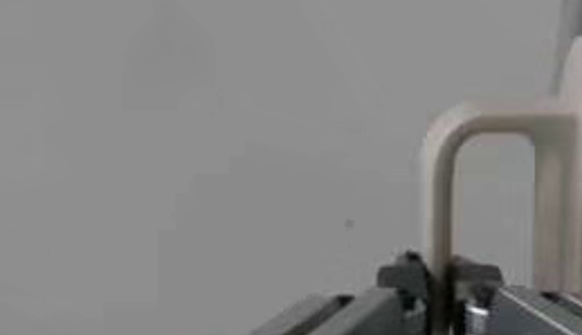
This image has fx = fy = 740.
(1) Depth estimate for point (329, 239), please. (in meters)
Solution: 0.55 m, roughly.
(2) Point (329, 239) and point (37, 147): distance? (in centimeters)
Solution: About 22 cm, straight-line.
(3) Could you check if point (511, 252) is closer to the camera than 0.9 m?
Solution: yes
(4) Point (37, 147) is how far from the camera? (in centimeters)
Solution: Close to 56 cm.
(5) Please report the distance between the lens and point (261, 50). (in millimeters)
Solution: About 523 mm from the camera.
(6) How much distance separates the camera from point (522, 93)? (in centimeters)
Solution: Estimated at 51 cm.
